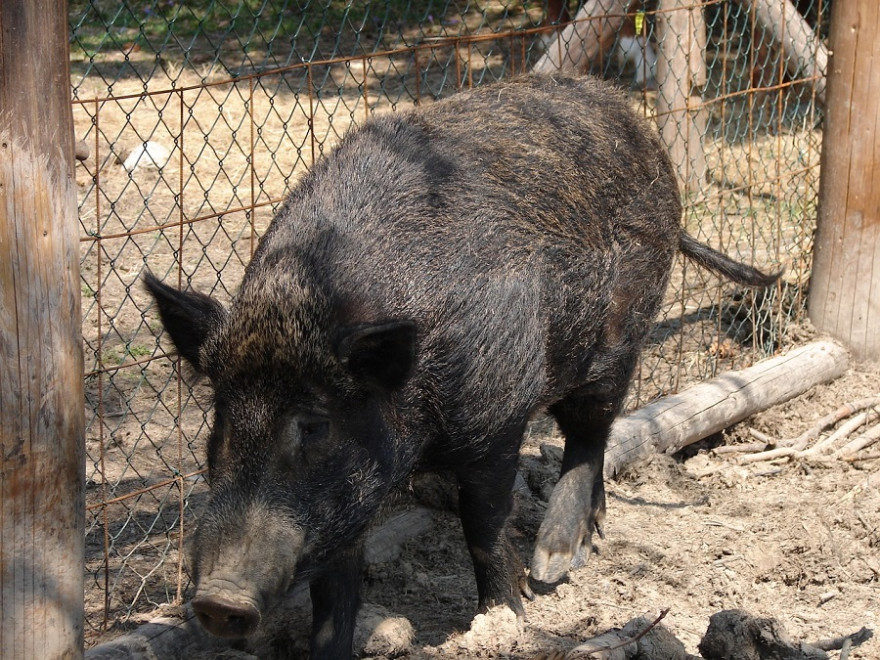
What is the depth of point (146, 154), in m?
8.23
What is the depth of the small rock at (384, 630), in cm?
362.9
